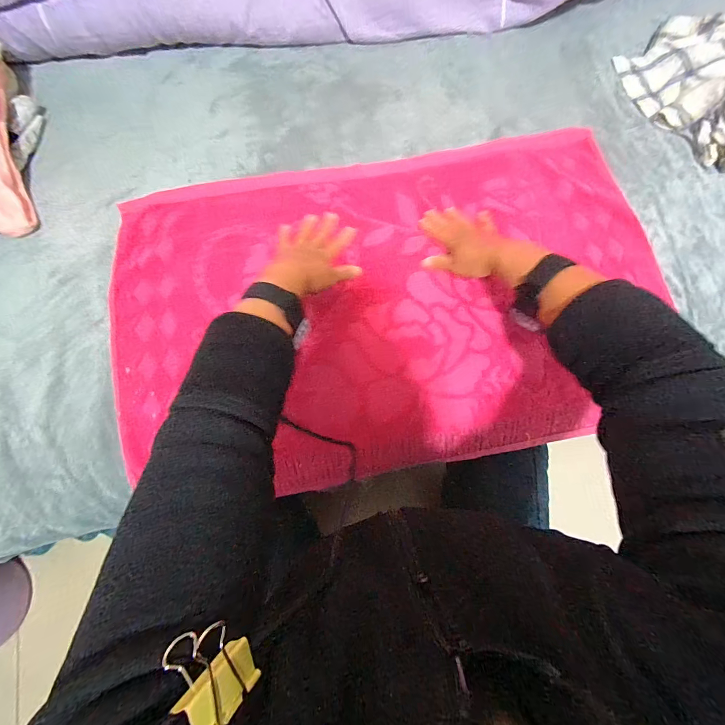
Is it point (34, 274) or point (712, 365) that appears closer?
point (712, 365)

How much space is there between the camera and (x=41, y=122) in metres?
0.551

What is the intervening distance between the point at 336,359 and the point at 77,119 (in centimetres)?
59.4

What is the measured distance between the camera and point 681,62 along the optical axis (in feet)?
1.854

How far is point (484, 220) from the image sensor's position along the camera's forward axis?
0.502m

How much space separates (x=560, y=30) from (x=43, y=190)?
2.939 ft

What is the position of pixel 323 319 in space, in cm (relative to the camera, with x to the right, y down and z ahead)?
(-5.1, -5.6, 45.4)

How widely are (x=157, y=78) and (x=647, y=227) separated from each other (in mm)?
811

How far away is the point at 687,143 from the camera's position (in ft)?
1.787

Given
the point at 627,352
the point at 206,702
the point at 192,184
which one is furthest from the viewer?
the point at 192,184

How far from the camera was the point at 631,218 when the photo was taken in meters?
0.503

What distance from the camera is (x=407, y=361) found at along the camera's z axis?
1.495ft

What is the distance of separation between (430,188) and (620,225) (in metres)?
0.281

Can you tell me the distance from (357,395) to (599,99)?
0.643m

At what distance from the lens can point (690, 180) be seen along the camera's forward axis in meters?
0.532

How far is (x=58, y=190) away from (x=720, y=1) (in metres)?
1.194

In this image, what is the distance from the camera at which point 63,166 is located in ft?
1.759

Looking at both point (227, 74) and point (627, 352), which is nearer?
point (627, 352)

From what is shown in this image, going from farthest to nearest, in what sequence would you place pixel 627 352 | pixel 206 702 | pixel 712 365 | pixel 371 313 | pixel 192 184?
pixel 192 184
pixel 371 313
pixel 627 352
pixel 712 365
pixel 206 702

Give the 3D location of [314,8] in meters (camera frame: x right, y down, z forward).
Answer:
(-0.079, -0.575, 0.562)

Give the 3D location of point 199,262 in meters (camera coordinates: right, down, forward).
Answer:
(-0.229, -0.141, 0.488)

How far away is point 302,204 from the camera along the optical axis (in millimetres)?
523

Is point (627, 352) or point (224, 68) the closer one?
point (627, 352)
